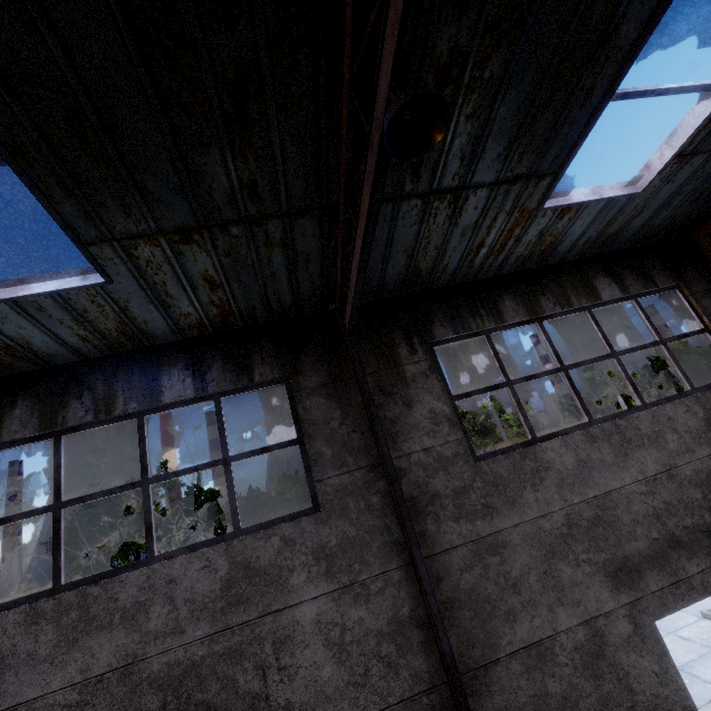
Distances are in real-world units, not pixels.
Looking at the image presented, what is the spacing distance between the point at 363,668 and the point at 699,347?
176ft

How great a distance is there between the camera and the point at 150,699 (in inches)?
160

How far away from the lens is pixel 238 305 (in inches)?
214

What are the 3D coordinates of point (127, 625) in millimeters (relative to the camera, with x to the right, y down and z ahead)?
(-2748, 3260, 4297)

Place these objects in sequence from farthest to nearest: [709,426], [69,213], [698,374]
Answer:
[698,374]
[709,426]
[69,213]

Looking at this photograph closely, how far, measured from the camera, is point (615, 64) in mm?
3838

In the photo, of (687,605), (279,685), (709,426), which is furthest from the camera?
(709,426)

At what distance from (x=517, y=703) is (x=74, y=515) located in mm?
25236

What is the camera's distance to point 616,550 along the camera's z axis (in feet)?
17.0

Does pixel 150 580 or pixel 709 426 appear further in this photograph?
pixel 709 426

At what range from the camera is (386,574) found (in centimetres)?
477

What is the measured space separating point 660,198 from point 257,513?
26102 mm

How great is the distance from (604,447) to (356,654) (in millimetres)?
4762

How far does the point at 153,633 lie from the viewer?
14.1 ft

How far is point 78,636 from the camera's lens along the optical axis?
421 cm

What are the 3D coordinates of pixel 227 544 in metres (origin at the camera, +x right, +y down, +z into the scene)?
(-1.70, 2.50, 4.72)

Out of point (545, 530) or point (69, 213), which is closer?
point (69, 213)

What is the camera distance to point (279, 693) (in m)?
4.19

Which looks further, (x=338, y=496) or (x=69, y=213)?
(x=338, y=496)

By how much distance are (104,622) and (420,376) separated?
525 cm

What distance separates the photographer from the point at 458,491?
5.27 metres

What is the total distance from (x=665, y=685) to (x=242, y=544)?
577 centimetres

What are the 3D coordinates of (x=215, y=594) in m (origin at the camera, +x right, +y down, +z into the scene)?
(-1.76, 3.02, 4.50)
